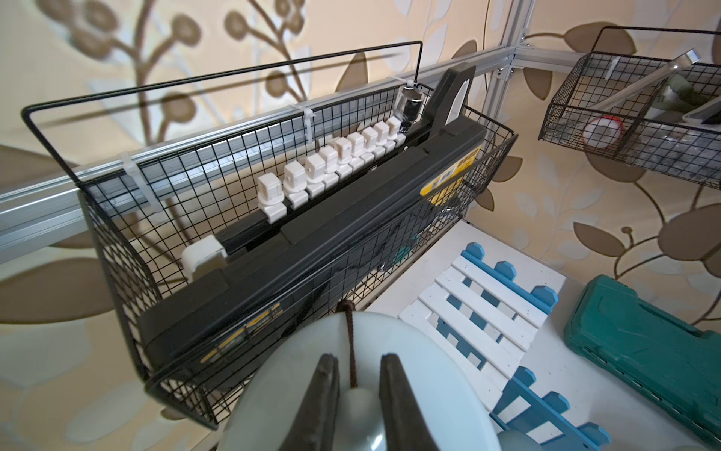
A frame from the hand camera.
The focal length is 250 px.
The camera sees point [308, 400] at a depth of sixty-two millimetres.
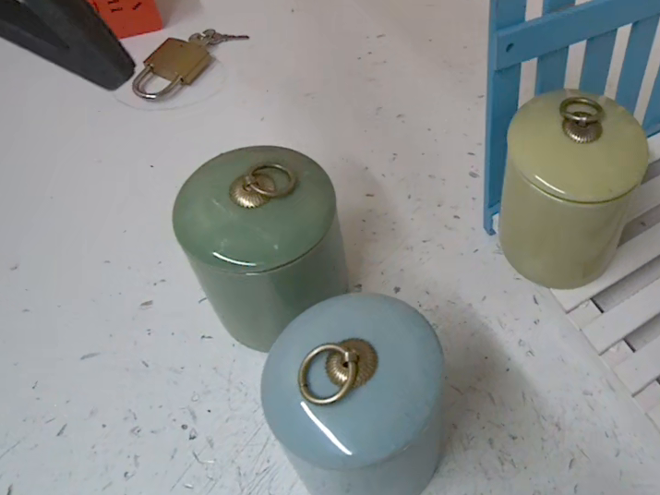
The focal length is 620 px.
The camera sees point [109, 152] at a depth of five hundred eleven millimetres.
